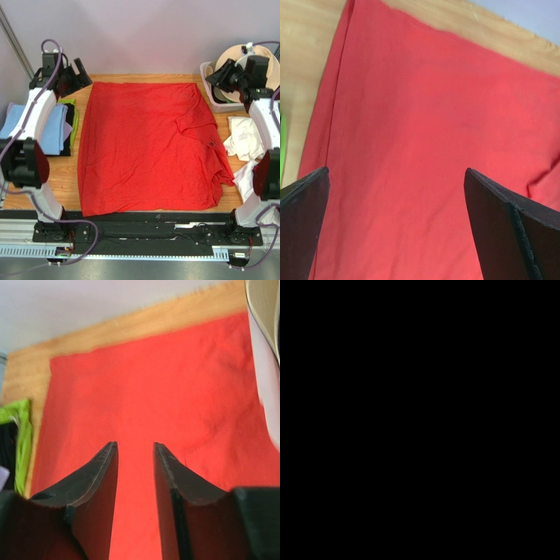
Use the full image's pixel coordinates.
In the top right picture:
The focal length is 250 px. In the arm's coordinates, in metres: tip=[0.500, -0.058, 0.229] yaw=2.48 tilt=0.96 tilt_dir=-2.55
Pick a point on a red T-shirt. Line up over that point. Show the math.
Red T-shirt: at (449, 134)
Going straight down, the gripper lands at: (333, 158)
Offset right in the picture ≈ 0.189 m
Offset up in the picture ≈ 0.038 m
Picture right, in the arm's axes = (cos(yaw), sin(yaw)) = (cos(2.48), sin(2.48)) = (-0.789, 0.614)
Picture up, in the arm's axes = (-sin(yaw), cos(yaw)) = (-0.614, -0.789)
Move = offset right × picture right + offset up × picture up = 0.189 × (-0.789, 0.614) + 0.038 × (-0.614, -0.789) = (-0.172, 0.086) m
Target = tip + move = (0.500, -0.058) + (-0.172, 0.086) = (0.328, 0.028) m
Length of the move = √((-0.172)² + 0.086²) = 0.192 m
Lined up before moving (within 0.02 m)? 0.192 ≥ 0.02, so no
